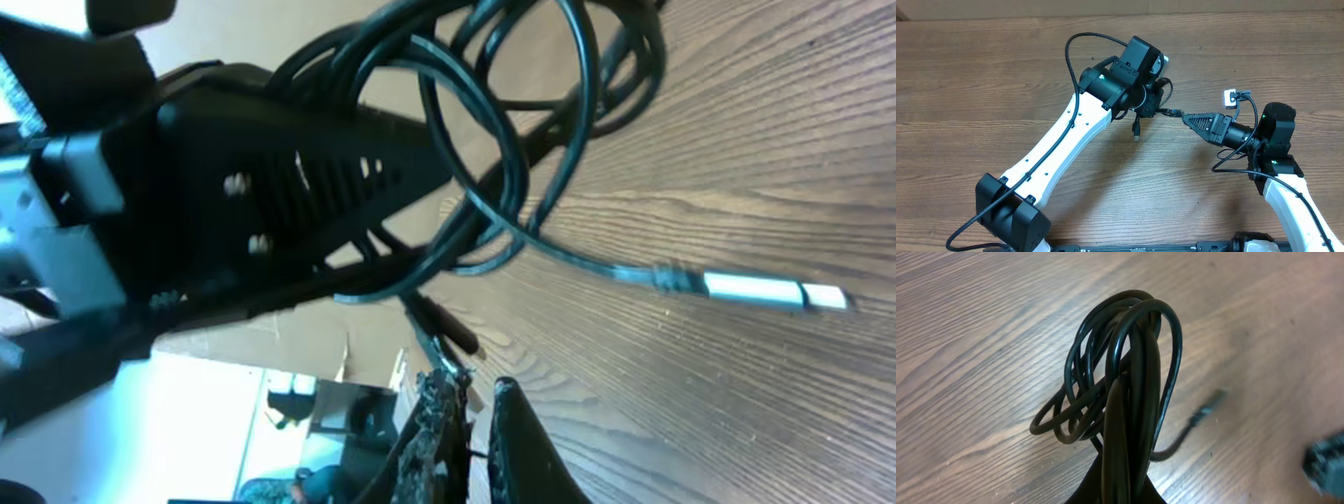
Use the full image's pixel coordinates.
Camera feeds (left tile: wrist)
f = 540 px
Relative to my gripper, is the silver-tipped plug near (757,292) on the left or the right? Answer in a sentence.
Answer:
The side of the gripper that the silver-tipped plug near (757,292) is on is the right.
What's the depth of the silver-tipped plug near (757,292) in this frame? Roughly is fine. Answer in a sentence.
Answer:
As far as I can tell, the silver-tipped plug near (757,292) is 29 cm from the camera.
